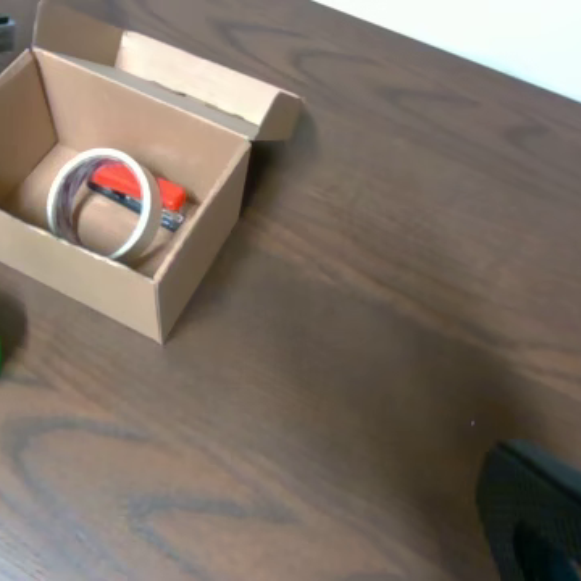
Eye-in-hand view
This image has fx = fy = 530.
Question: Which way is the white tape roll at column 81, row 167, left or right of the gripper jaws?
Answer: I'd say left.

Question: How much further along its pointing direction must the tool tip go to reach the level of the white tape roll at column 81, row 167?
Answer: Still 34.7 cm.

